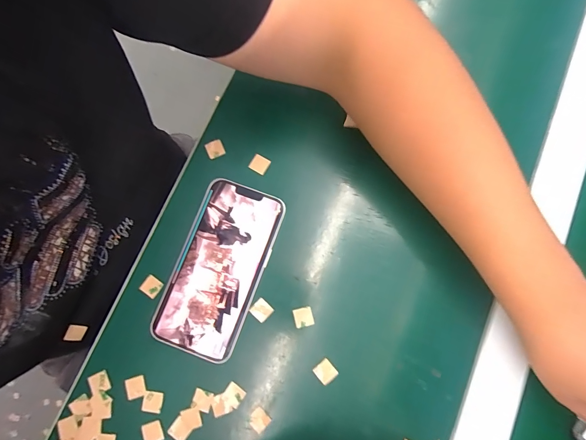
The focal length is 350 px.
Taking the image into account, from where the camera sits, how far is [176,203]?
0.32 meters

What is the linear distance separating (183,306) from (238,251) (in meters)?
0.06

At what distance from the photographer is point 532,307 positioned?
24.1cm

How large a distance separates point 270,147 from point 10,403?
3.852 ft

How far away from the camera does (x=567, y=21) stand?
13.74 inches

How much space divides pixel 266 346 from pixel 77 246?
182mm

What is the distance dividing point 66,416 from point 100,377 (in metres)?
0.04

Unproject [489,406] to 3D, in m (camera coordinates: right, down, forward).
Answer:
(0.156, 0.148, 0.274)

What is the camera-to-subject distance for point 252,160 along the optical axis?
31.9 centimetres

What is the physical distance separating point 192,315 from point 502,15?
451 millimetres

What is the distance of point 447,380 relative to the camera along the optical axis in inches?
11.14

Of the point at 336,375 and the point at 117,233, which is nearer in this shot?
the point at 336,375

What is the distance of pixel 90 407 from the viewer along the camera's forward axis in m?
0.28

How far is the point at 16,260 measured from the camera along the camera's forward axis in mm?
252

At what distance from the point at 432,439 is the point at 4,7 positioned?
1.387 feet

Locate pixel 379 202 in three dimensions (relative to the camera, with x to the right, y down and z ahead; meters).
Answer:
(0.078, -0.016, 0.311)

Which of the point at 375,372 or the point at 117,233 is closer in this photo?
the point at 375,372

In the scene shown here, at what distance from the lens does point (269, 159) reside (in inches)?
12.73

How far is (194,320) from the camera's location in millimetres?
287

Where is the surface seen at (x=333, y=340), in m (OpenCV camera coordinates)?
(0.034, 0.101, 0.290)

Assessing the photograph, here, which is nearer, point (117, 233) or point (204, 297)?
point (204, 297)
